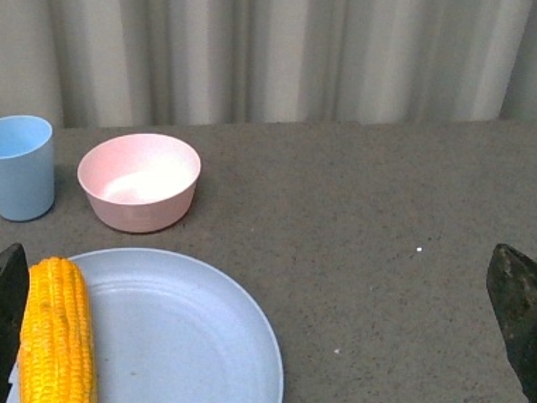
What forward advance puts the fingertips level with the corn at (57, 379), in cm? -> ~14.1 cm.
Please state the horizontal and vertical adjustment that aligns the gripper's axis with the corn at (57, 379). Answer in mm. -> Left: 95 mm, down: 228 mm.
